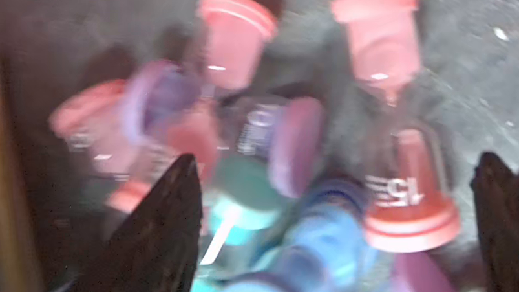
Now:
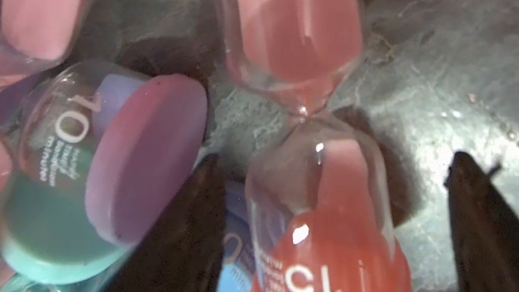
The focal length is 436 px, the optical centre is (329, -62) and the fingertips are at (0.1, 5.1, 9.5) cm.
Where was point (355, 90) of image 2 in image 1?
[416, 104]
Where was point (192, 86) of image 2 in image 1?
[318, 104]
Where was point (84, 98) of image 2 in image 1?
[262, 105]
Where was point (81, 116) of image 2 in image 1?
[264, 113]
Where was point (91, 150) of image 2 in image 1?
[273, 130]
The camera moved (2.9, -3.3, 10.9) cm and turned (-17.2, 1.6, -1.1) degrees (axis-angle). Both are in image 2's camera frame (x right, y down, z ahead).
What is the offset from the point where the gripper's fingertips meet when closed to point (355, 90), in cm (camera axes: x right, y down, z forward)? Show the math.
Match in image 1: (416, 104)
Lens distortion: small
Corrected for the turn = (416, 104) rotated by (17.2, -1.6, 1.1) degrees = (396, -33)
Shift in y = -33 - 90 = -123 px
Pixels from centre = -33 - (-62) = 29 px
Depth = (focal length * move down - pixels from centre * move ahead) / shift = (436 * (-3.3) - 29 * 10.9) / (-123) = (-1438.8 - 316.1) / (-123) = -1754.9 / (-123) = 14.3 cm
Right of the camera: about 0.8 cm
Down from the camera: about 4.7 cm
Offset = (right, down, depth) - fingertips = (0.8, 4.7, 14.3) - (0.1, 5.1, 9.5) = (0.7, -0.4, 4.8) cm
Between the fingers? no
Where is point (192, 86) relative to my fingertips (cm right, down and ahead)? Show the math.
Match in image 1: (318, 104)
Lens distortion: small
Corrected for the turn = (318, 104) rotated by (17.2, -1.6, 1.1) degrees = (305, -34)
Shift in y = -34 - 86 = -120 px
Pixels from centre = -34 - (-62) = 28 px
Depth = (focal length * move down - pixels from centre * move ahead) / shift = (436 * (-3.3) - 28 * 10.9) / (-120) = (-1438.8 - 305.2) / (-120) = -1744 / (-120) = 14.5 cm
Right of the camera: about -4.6 cm
Down from the camera: about 4.6 cm
Offset = (right, down, depth) - fingertips = (-4.6, 4.6, 14.5) - (0.1, 5.1, 9.5) = (-4.7, -0.5, 5.0) cm
Between the fingers? no
